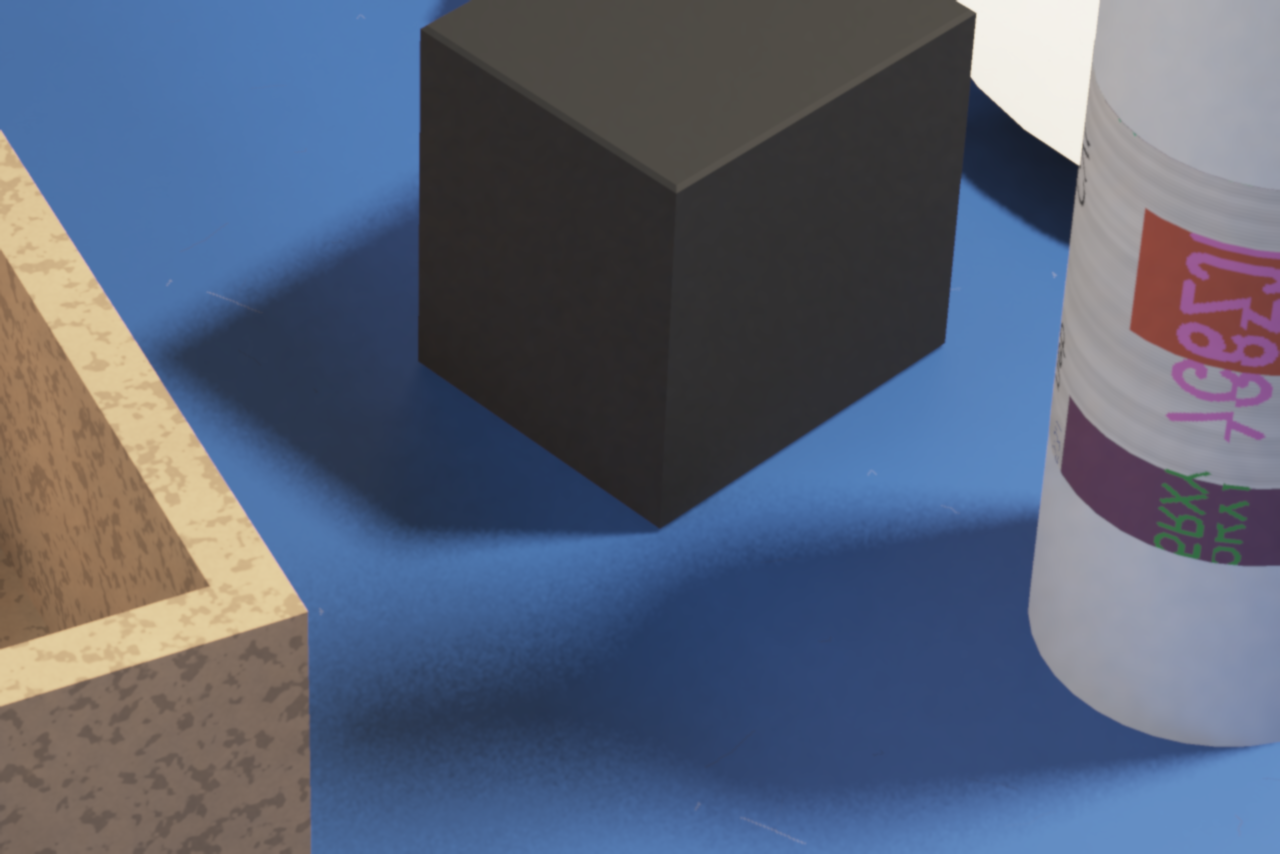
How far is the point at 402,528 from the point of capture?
840 millimetres

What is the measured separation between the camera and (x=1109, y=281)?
2.498 feet

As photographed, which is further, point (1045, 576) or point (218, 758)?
point (1045, 576)

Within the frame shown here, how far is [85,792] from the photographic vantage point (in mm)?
717

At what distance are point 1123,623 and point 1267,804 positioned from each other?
37 mm

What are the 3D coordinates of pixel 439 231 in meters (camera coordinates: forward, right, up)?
(0.848, -0.034, 0.033)

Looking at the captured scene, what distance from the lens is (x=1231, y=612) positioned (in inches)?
31.00

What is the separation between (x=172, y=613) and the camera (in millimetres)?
713

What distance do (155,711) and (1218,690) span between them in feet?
0.604

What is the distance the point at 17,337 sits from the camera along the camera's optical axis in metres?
0.780

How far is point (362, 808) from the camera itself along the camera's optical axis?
790 mm

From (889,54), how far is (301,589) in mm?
132

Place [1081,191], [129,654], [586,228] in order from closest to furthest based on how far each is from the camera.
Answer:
1. [129,654]
2. [1081,191]
3. [586,228]

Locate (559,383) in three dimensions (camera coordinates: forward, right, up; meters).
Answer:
(0.843, -0.014, 0.007)

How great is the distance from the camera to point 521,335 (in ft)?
2.770

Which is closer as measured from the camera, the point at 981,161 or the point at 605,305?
the point at 605,305
